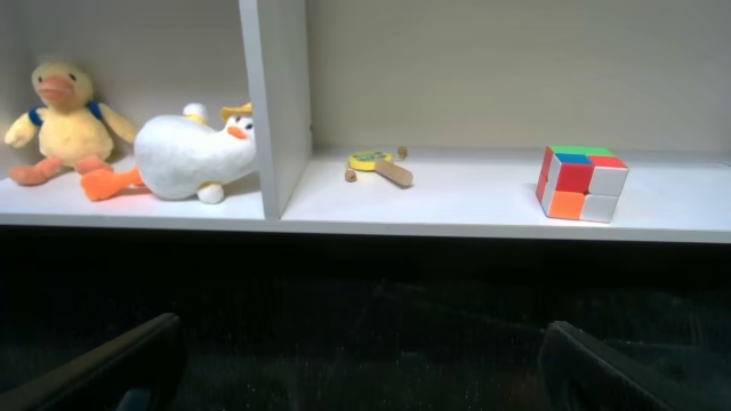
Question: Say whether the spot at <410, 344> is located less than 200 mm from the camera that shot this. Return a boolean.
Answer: false

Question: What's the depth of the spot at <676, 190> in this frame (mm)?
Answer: 370 mm or so.

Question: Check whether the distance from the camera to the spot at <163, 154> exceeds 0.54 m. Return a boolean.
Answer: false

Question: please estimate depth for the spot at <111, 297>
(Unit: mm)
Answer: About 341 mm.

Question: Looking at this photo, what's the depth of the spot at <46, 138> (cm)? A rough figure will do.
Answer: It's 39 cm away.

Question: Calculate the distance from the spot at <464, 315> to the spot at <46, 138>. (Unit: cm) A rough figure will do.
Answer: 46 cm

